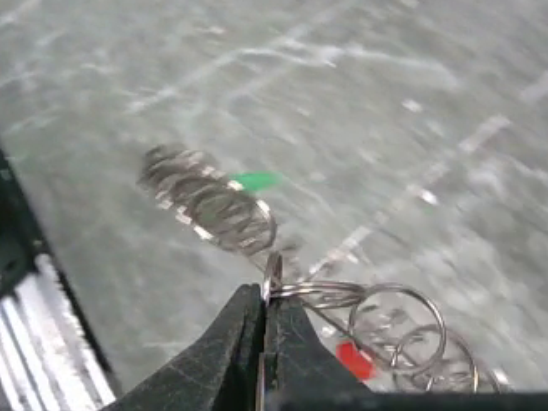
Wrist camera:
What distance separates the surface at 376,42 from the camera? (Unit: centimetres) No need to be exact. The depth is 43 centimetres.
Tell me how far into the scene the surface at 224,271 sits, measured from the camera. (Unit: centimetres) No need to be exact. Close to 45 centimetres.
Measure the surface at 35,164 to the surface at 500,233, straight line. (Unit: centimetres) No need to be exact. Just about 38 centimetres.
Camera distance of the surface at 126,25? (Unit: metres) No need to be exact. 0.53 metres, roughly.
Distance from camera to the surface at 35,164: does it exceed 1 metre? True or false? false
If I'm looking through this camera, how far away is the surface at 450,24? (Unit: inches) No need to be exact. Maybe 16 inches.
